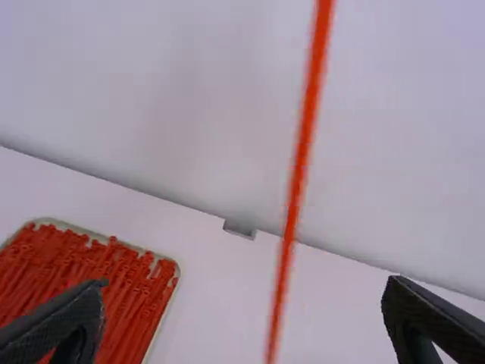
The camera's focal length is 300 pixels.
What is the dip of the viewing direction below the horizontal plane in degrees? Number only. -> 35
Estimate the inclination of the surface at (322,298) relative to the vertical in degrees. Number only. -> 90
